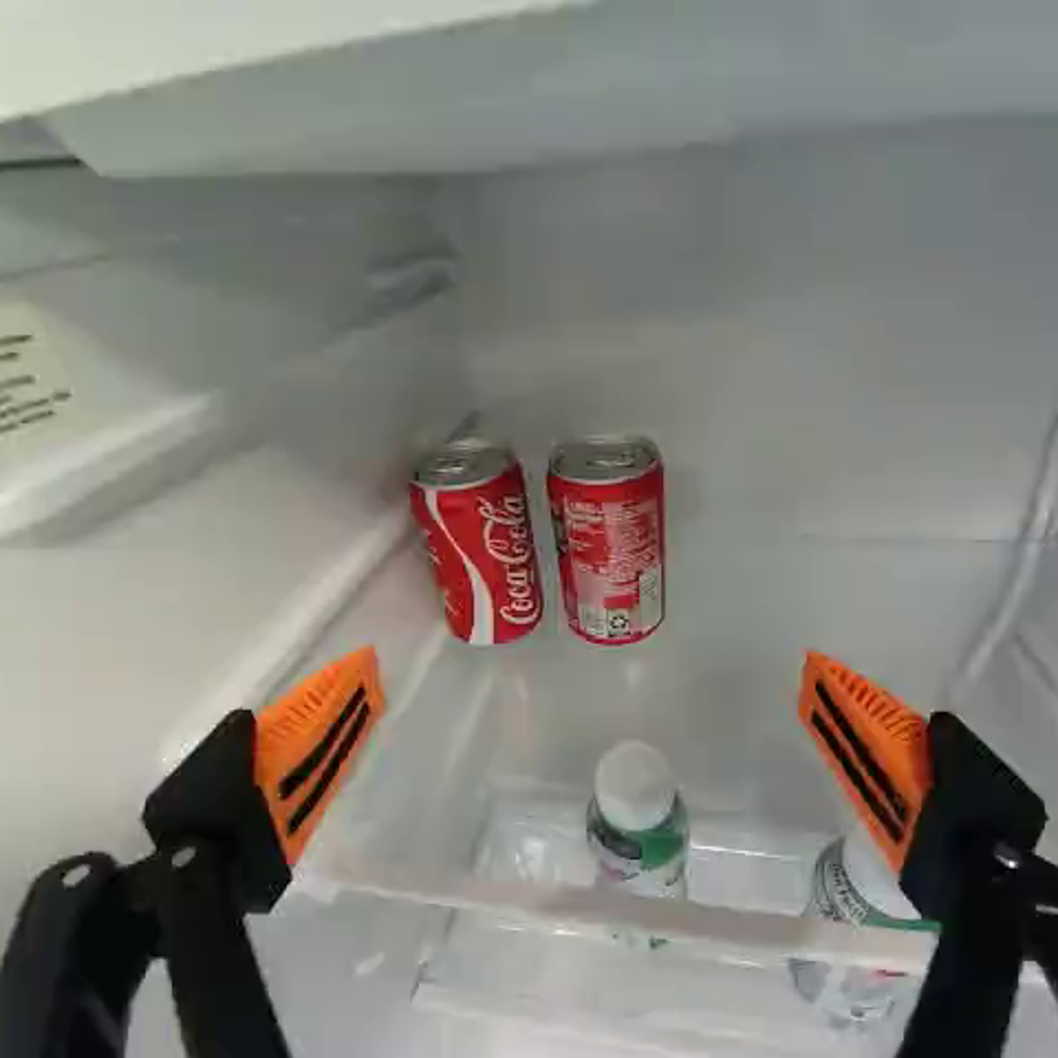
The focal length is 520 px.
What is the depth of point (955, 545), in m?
0.360
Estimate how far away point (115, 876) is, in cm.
10.2
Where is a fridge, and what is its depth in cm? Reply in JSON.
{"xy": [913, 270], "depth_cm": 28.1}
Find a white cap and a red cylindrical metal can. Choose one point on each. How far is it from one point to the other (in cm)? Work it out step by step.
White cap: pixel (635, 792), depth ~ 25.9 cm
Red cylindrical metal can: pixel (605, 479), depth ~ 24.2 cm
Offset across the image ~ 15.3 cm
Depth offset = 25.9 - 24.2 = 1.7 cm
Total distance = sqrt(offset across the image**2 + depth offset**2) = sqrt(15.3**2 + 1.7**2) = 15.4 cm
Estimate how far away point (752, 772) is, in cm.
40.9
